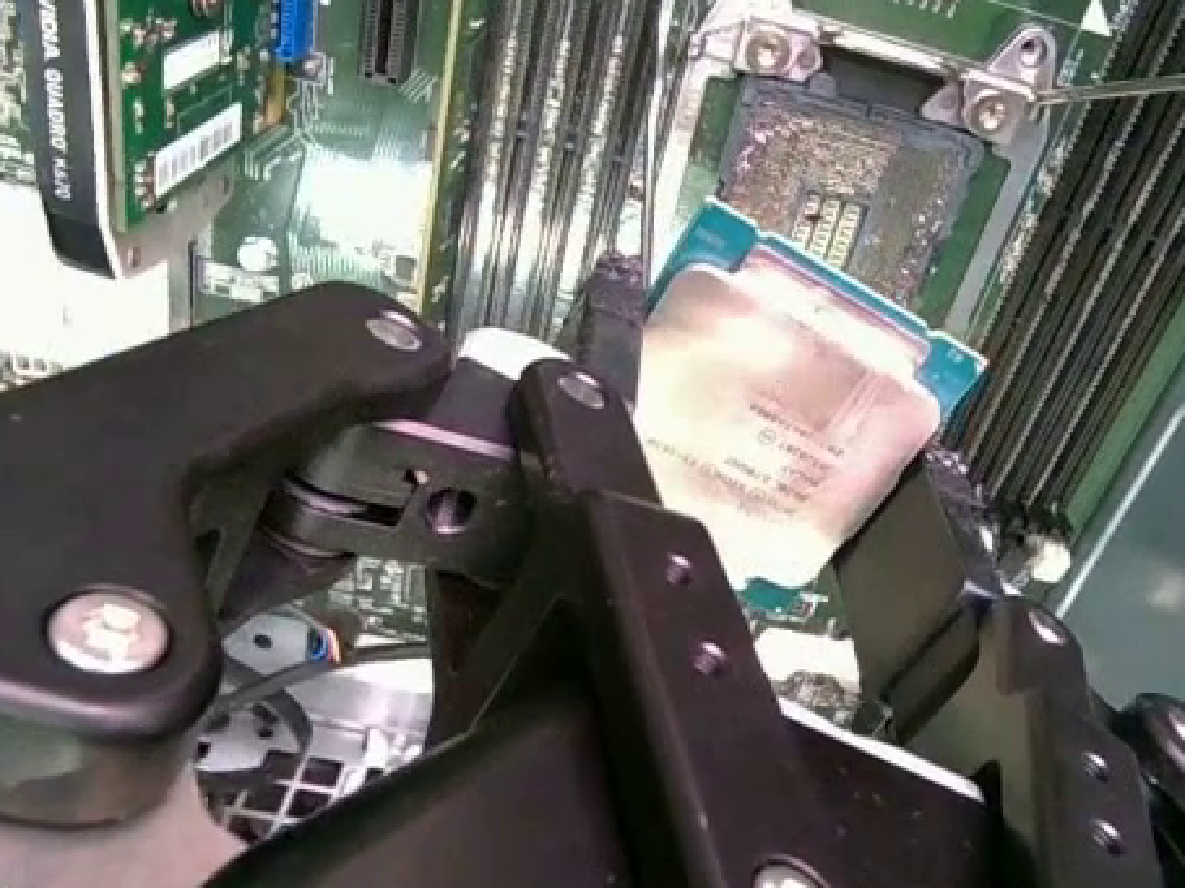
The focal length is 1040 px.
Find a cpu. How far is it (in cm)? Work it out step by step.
Position in the image: (808, 389)
Edges: (641, 334), (889, 487)
Apparent size = √((889 - 641)² + (487 - 334)²) = 291 px
Real size ≈ 4.2 cm
Depth = focal length × real size / apparent size = 1040 × 4.2 / 291 = 15.0 cm
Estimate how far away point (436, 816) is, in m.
0.06
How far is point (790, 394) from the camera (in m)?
0.14
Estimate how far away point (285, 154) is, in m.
0.22
